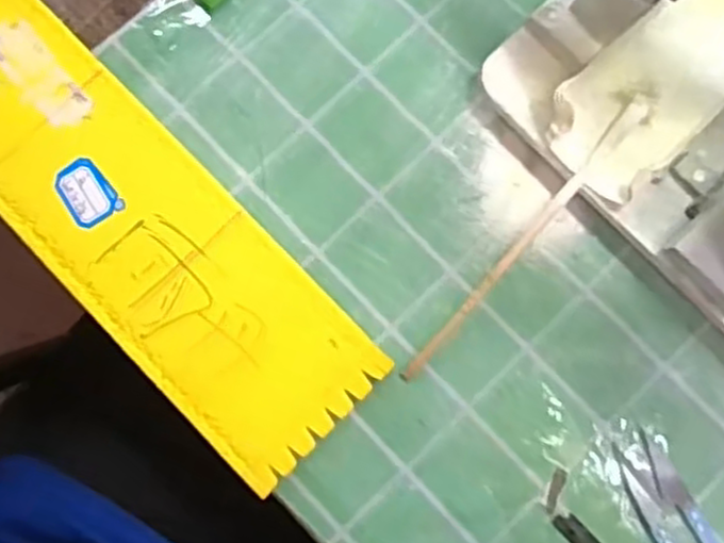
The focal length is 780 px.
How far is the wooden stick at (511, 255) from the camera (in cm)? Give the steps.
Edge pixels: (646, 98), (401, 376)
Real span ≈ 16.3 cm
Span in pixels = √((646 - 401)² + (376 - 98)²) = 371 px
Distance from the camera = focal length × real span / span in pixels = 780 × 16.3 / 371 = 34.3 cm
